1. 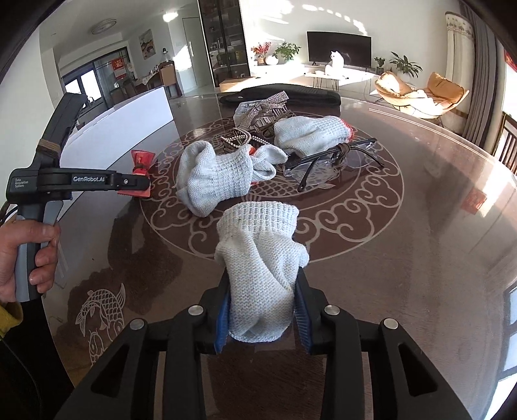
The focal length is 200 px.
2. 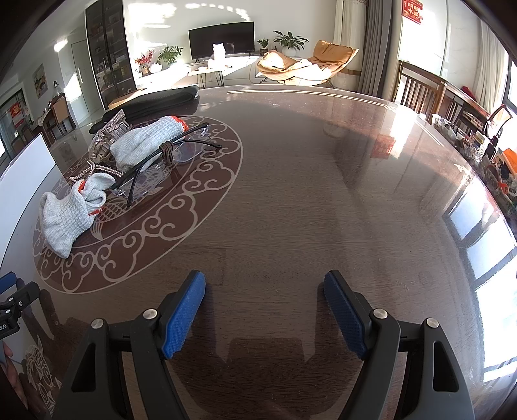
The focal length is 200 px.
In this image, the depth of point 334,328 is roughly 0.103 m.
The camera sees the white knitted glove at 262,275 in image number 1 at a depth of 0.097 m.
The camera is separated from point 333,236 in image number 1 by 0.153 m.
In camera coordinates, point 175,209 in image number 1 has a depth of 0.196 m.
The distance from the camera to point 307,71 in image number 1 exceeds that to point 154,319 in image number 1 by 1.940 m.
